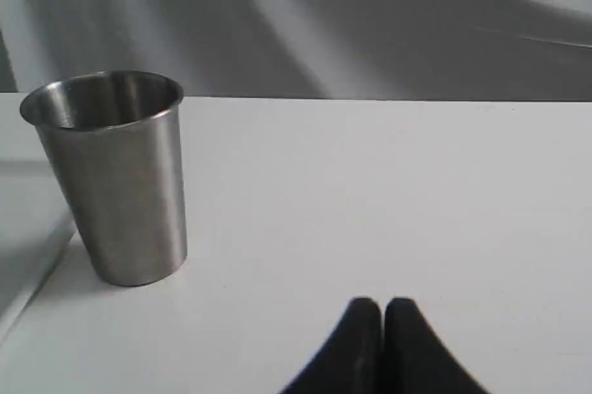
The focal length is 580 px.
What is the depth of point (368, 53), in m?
1.01
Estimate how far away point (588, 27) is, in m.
1.02
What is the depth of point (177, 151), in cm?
37.1
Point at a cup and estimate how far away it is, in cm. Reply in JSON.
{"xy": [115, 180], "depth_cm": 34.2}
